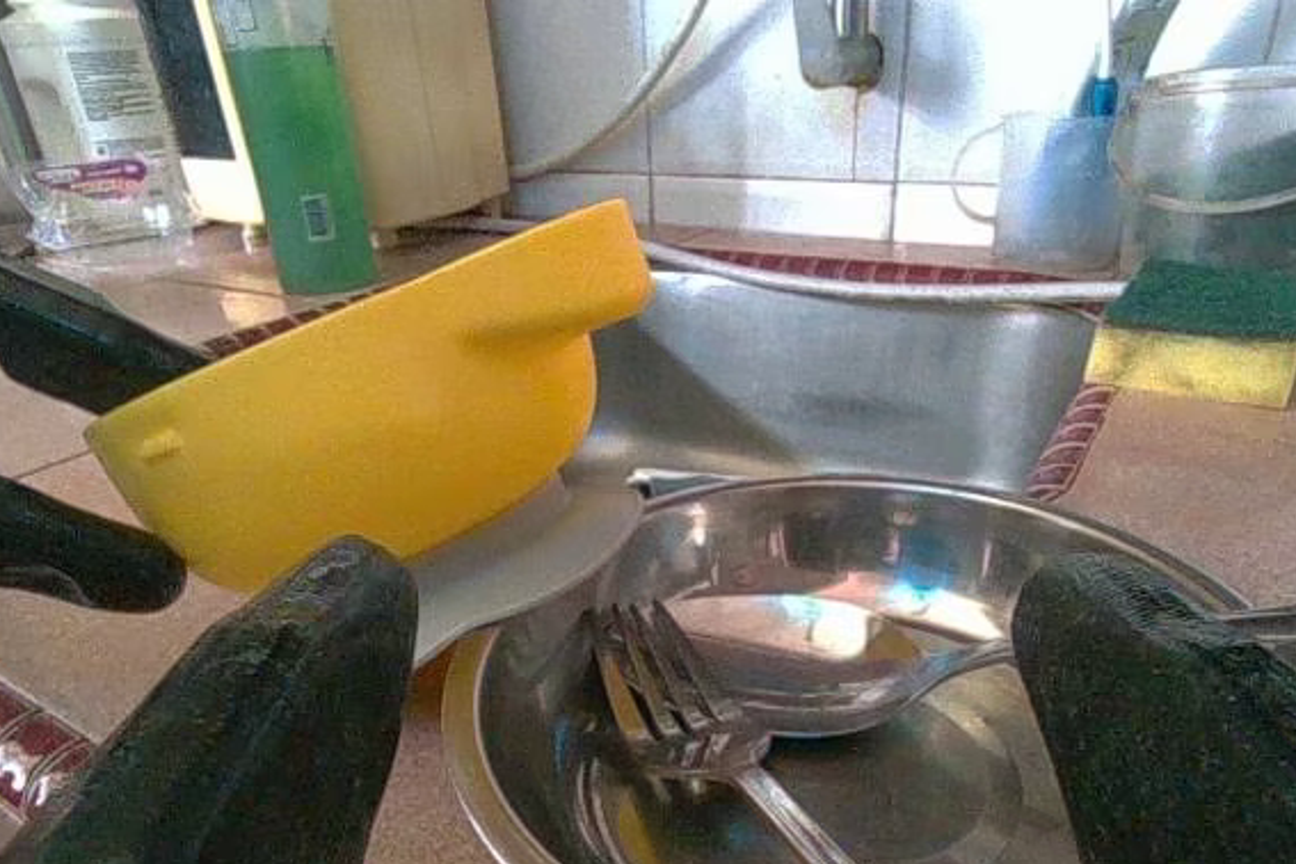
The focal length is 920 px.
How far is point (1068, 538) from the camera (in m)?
0.204
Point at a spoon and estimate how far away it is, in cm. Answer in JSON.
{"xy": [776, 652], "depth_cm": 19.7}
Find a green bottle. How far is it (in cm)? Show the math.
Position in the image: (277, 40)
Edge pixels: (250, 151), (351, 132)
Apparent span = sqrt((351 - 250)^2 + (151 - 132)^2) = 103 px
True span ≈ 5.7 cm
Distance = focal length * true span / apparent span = 920 * 5.7 / 103 = 50.9 cm
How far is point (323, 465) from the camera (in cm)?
16.6
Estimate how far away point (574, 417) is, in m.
0.188
